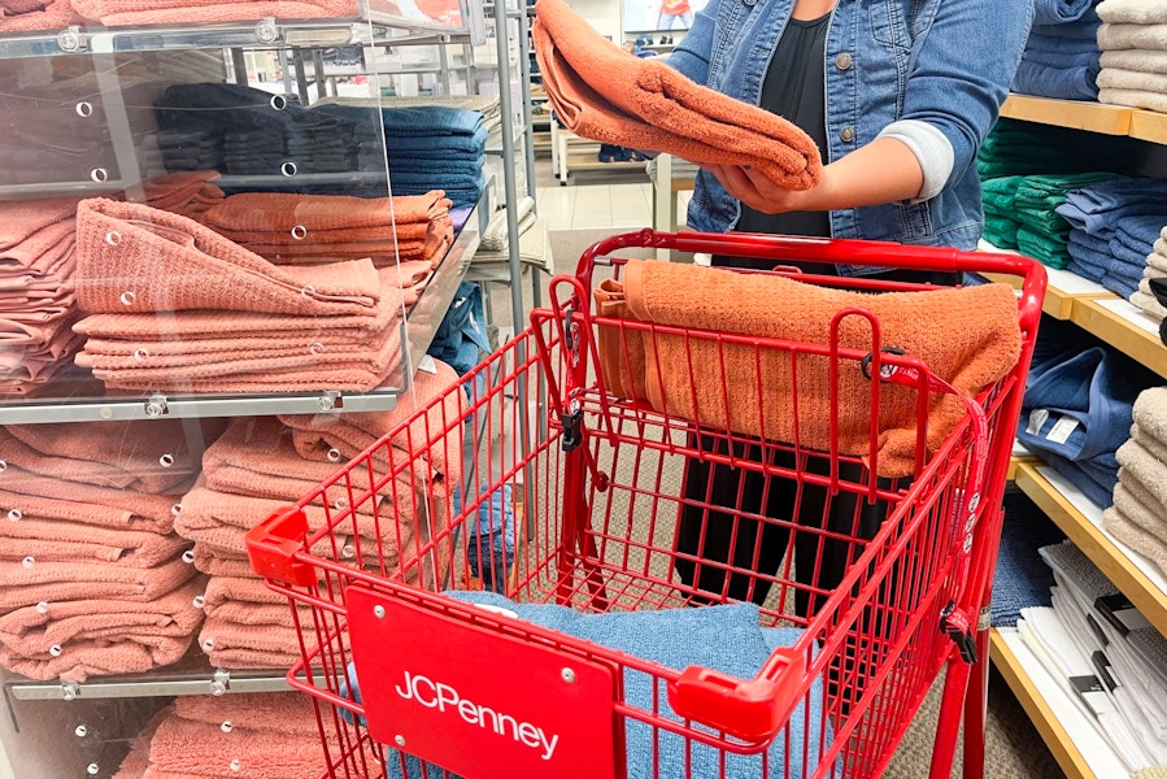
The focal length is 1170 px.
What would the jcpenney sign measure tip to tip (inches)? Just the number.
4.7

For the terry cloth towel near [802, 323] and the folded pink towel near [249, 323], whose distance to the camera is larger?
folded pink towel

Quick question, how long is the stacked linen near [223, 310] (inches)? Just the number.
14.1

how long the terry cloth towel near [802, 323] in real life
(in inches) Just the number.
14.7

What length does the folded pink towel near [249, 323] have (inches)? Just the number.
13.8

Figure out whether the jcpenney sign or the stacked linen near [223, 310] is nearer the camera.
jcpenney sign

